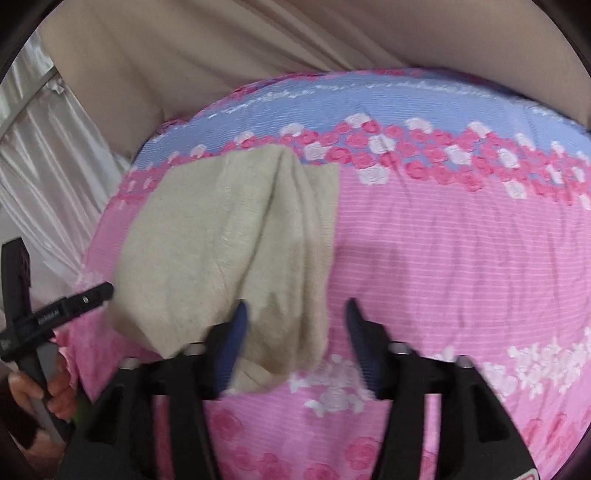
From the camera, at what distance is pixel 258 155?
0.216 m

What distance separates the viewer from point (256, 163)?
0.211 metres

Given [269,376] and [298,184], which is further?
[298,184]

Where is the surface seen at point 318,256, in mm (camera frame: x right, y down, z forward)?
(20, 7, 191)

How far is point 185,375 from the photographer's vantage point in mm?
63

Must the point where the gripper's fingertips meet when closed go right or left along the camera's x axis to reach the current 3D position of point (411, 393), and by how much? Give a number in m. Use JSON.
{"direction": "right", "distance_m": 0.034}

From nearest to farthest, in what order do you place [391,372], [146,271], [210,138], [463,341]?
1. [391,372]
2. [463,341]
3. [146,271]
4. [210,138]

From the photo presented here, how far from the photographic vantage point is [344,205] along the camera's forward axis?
0.757ft

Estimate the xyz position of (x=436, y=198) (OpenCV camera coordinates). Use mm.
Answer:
(147, -52, 200)

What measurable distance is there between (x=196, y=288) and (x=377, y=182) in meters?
0.204

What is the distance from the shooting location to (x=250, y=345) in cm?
14.9

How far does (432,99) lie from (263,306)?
0.393m

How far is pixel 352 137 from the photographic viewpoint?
269 millimetres

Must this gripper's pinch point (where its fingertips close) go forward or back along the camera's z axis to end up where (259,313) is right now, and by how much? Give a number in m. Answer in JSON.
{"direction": "forward", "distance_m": 0.026}

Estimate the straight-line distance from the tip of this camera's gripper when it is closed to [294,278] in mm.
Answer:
38

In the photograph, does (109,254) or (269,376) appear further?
(109,254)

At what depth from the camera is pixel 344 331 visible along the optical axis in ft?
0.590

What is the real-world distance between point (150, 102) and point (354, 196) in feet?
2.086

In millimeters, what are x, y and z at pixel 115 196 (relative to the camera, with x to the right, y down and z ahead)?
(-477, -137, 452)

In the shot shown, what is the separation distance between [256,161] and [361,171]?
0.117m

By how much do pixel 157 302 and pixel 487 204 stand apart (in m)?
0.334

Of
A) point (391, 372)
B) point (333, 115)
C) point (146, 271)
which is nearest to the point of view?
point (391, 372)

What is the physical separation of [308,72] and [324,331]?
54.6 centimetres

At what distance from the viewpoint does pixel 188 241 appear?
0.184 metres

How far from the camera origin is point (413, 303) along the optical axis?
0.170 metres

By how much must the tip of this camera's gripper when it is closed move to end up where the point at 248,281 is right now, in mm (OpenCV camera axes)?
(-37, -11, 42)

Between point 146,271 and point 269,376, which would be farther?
point 146,271
